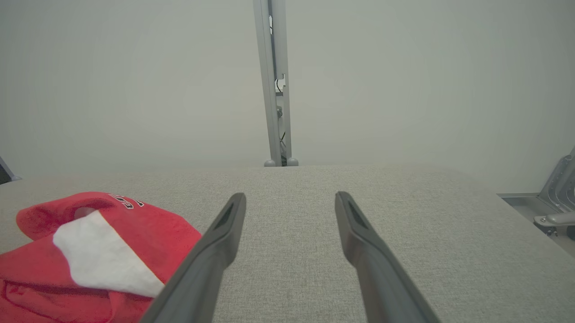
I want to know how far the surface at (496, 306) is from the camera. I'd say 0.19m.
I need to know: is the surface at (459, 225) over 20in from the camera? Nope.
